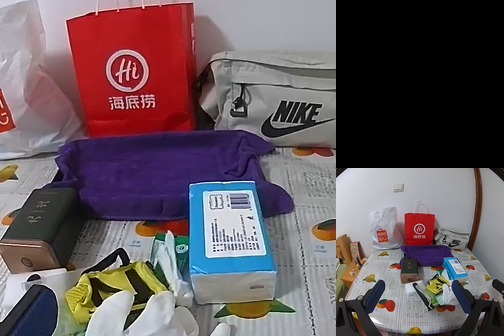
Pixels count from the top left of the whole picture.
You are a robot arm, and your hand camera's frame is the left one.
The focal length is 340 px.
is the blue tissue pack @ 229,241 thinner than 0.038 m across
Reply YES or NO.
NO
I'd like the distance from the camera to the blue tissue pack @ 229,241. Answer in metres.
~0.362 m
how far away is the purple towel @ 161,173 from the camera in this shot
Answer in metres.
~0.582 m
